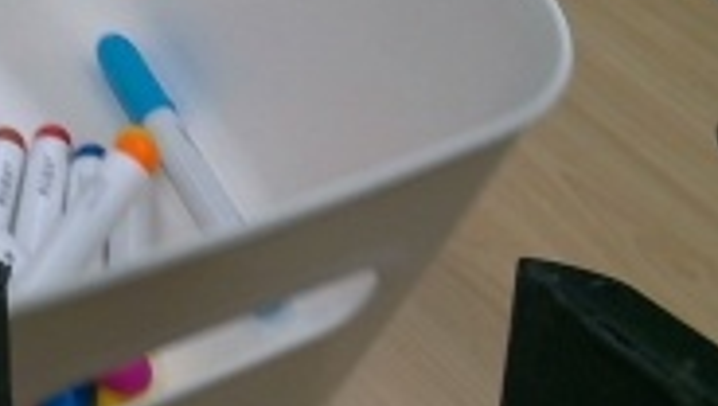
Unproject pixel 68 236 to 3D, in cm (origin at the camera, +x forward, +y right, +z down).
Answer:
(27.0, -9.6, 1.1)

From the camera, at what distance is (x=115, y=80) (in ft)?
1.046

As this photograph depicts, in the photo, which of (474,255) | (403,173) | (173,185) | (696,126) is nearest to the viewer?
(403,173)

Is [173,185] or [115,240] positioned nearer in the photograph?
[115,240]

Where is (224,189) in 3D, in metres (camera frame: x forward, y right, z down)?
(0.302, -0.049, -0.005)

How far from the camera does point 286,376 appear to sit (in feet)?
0.684

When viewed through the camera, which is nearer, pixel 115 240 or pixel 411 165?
pixel 411 165

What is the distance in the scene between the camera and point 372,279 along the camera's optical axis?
7.39 inches

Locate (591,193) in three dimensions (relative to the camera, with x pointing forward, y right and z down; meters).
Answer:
(0.377, 0.093, -0.003)

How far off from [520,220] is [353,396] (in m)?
0.112

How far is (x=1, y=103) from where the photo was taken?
1.018 ft

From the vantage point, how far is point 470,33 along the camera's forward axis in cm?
21.5

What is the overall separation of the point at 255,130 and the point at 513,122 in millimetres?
159

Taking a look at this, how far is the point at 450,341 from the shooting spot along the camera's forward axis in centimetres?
30.9

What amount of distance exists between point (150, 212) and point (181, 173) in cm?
1.9

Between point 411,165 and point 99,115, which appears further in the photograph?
point 99,115

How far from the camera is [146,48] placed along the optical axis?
336 mm

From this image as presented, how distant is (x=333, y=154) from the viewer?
0.900 ft

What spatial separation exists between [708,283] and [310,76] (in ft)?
0.621

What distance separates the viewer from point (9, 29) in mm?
334

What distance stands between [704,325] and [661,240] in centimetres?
4.0

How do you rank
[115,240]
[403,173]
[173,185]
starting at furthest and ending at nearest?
[173,185] > [115,240] > [403,173]

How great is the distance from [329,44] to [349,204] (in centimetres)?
12.8
